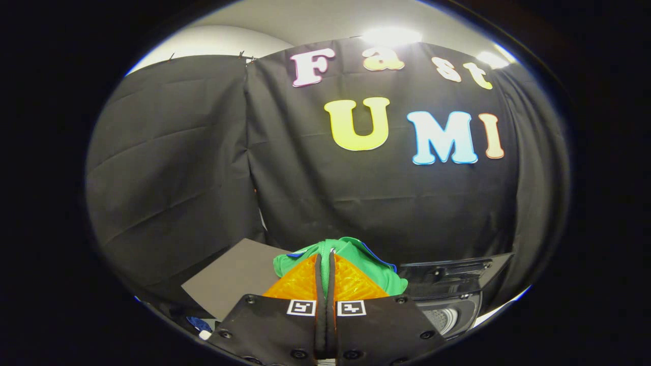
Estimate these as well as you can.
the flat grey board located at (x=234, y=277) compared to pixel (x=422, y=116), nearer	flat grey board located at (x=234, y=277)
